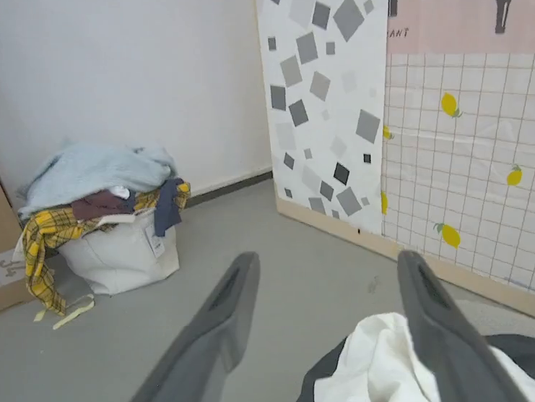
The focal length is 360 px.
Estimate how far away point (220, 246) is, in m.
1.38
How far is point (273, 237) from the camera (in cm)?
141.9
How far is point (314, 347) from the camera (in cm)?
89.3
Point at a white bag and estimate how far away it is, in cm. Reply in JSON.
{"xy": [122, 259], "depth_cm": 108.2}
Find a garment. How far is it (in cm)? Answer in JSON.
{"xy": [89, 168], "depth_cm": 104.1}
